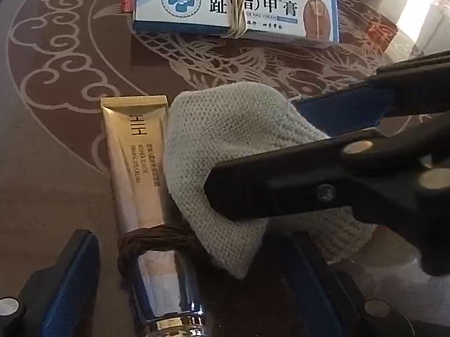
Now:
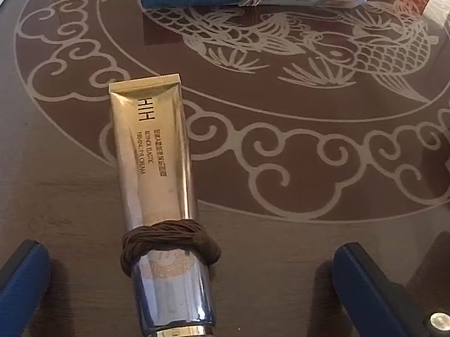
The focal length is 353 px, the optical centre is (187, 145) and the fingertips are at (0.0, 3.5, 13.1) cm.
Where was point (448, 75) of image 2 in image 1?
[406, 115]
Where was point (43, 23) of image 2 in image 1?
[36, 32]
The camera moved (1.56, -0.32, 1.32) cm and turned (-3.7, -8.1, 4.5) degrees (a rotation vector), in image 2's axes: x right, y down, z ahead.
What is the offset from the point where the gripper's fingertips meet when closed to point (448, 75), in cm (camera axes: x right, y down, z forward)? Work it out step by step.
In image 1: (406, 115)
Lens distortion: too large to triangulate
Estimated depth ~ 17.2 cm
Right of the camera ~ 16.2 cm
Down from the camera ~ -4.4 cm
Offset = (right, down, depth) - fingertips = (16.2, -4.4, 17.2) - (0.0, 3.5, 13.1) = (16.2, -7.9, 4.1) cm
If I closed now, would that point be between the fingertips? no
